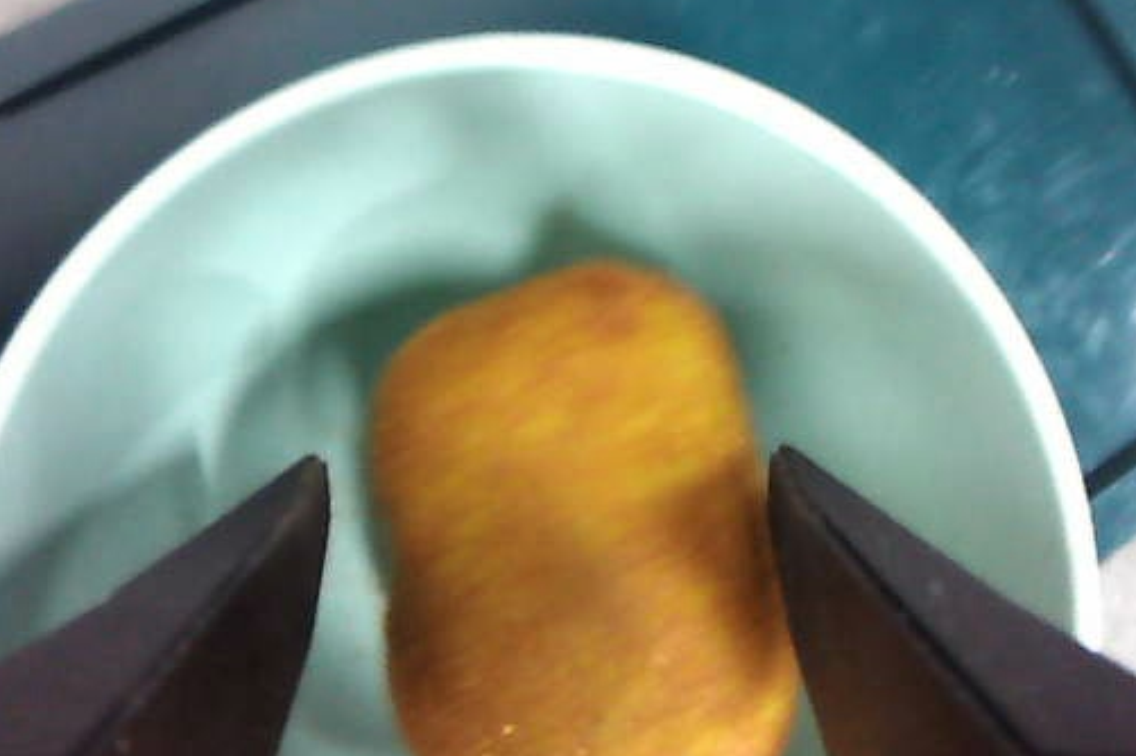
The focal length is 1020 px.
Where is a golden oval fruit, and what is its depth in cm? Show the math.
Pixel: (578, 517)
Opposite edges: (384, 546), (762, 509)
Size in the image = sqrt((762 - 384)**2 + (546 - 509)**2) = 380 px
True size ~ 4.6 cm
Depth = focal length * true size / size in the image = 1020 * 4.6 / 380 = 12.3 cm
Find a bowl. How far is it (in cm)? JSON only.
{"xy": [492, 177], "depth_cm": 14.7}
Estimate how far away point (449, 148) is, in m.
0.137
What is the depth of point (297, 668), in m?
0.110
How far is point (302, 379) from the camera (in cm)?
15.9
